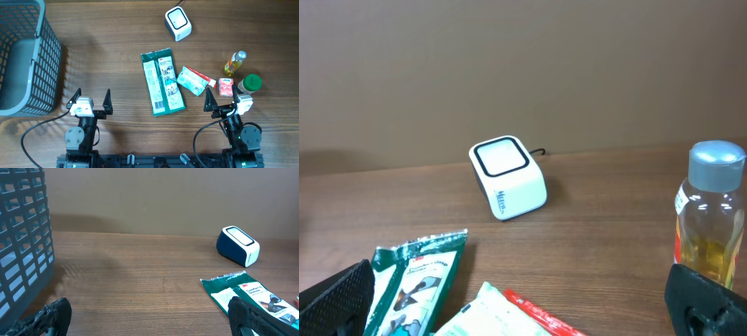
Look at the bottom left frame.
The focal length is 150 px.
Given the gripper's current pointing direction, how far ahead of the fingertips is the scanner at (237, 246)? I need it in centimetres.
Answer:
Approx. 34.4 cm.
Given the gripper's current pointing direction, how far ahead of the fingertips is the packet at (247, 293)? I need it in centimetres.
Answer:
Approx. 18.7 cm.
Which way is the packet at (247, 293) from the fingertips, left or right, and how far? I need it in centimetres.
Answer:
Right 21.5 cm.
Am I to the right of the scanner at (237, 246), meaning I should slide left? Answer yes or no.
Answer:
No.
